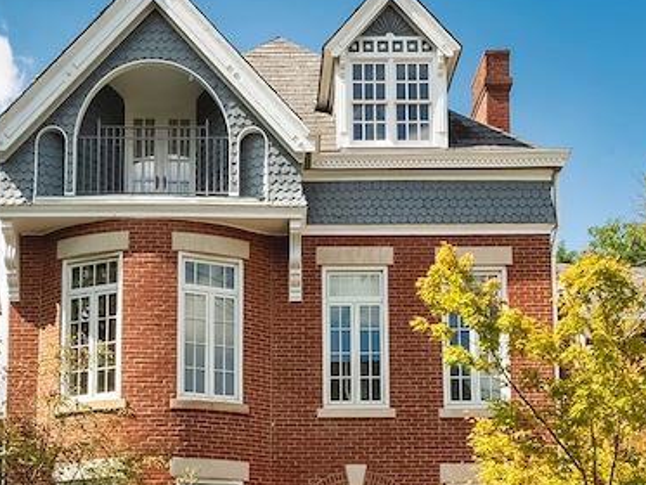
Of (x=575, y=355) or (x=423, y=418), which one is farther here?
(x=423, y=418)

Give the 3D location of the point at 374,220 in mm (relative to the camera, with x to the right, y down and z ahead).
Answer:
(838, -349, 23876)

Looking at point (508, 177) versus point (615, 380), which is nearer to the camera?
point (615, 380)

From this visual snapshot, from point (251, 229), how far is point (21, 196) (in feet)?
12.1

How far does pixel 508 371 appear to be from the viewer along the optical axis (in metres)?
19.6

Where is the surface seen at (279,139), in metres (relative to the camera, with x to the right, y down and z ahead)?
(-0.69, -1.64, 23.47)

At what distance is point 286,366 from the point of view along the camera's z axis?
2348cm

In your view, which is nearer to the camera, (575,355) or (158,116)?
(575,355)

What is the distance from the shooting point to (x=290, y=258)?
23.5 metres

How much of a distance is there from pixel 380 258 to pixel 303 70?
533cm

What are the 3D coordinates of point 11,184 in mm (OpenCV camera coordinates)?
(-4958, -924, 23371)

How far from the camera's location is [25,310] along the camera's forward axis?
2361 cm

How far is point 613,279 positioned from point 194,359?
23.9 ft

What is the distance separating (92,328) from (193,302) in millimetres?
1633

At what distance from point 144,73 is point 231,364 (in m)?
4.98

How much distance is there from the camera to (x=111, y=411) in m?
22.3

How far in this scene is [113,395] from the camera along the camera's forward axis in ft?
74.3

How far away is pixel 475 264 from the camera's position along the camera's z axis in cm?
2375

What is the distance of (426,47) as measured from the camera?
24.8 m

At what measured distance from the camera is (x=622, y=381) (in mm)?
18024

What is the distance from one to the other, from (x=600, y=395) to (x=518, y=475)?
4.98ft
